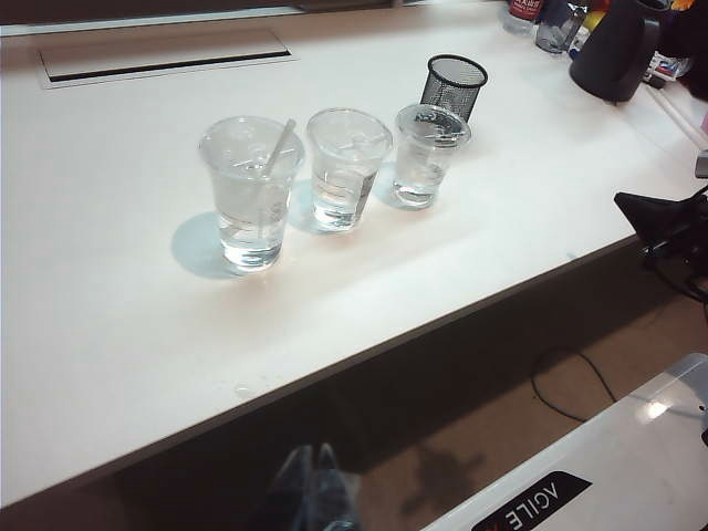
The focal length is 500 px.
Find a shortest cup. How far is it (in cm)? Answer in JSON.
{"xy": [434, 132], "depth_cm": 62.8}
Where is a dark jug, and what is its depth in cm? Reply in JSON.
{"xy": [608, 66], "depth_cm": 96.5}
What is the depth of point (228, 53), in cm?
85.8
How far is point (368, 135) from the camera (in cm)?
56.6
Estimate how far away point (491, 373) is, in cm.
133.1
